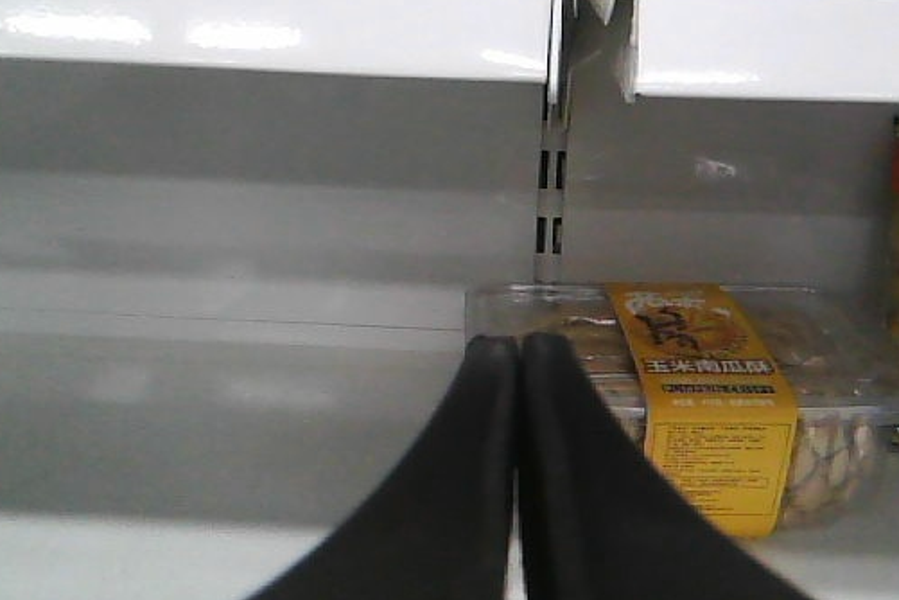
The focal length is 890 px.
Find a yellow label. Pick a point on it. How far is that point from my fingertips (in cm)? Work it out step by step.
Where the fingertips would meet: pixel (516, 400), depth ≈ 12.0 cm
Yellow label: pixel (720, 399), depth ≈ 42.6 cm
Forward = object depth - fingertip depth = 42.6 - 12.0 = 30.6 cm
Right of the fingertips ≈ 9.8 cm
Down from the fingertips ≈ 7.6 cm
Total distance = sqrt(forward^2 + right^2 + down^2) = sqrt(30.6^2 + 9.8^2 + 7.6^2) = 33.0 cm
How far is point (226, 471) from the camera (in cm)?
51.6
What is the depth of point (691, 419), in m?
0.423
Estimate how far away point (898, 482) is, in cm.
51.9
